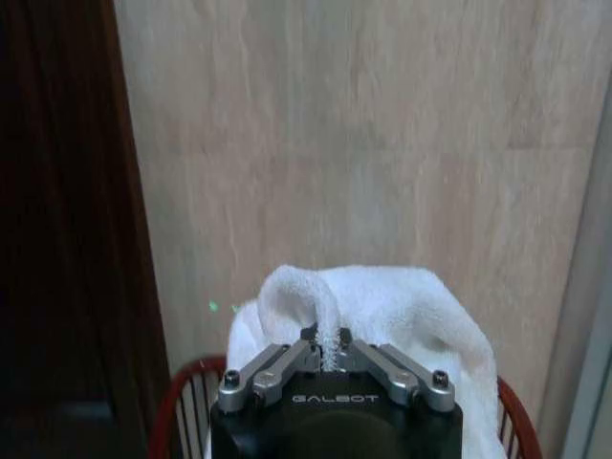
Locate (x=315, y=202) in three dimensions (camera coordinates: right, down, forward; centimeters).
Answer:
(0.6, -2.8, 38.3)

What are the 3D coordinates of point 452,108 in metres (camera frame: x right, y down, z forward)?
(0.161, -0.105, 0.349)

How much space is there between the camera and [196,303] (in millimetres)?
424

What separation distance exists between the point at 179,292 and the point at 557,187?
489mm

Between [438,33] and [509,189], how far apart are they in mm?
163

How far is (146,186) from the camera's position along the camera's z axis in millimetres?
387

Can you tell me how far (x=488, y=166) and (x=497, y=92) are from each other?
63 mm

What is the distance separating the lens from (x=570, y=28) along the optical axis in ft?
1.066

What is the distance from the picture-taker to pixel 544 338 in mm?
421

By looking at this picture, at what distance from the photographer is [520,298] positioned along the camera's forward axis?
404mm

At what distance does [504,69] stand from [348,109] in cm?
17.2

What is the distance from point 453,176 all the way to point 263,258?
0.807 feet

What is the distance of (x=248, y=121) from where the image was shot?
36.2 centimetres

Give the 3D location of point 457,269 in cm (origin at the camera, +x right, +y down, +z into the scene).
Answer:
(18.8, 3.5, 39.5)

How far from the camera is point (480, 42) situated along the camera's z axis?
331mm

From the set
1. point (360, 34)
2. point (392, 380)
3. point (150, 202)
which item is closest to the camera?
point (392, 380)

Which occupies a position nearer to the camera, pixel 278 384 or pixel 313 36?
pixel 278 384

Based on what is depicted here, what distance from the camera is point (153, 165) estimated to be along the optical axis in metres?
0.380

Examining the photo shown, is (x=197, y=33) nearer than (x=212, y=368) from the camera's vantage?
Yes

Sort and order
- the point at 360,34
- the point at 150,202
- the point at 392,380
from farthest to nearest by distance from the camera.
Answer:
the point at 150,202
the point at 360,34
the point at 392,380

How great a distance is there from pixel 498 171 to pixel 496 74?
83mm

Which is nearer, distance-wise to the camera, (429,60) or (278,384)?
(278,384)

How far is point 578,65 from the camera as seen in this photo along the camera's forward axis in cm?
33.3
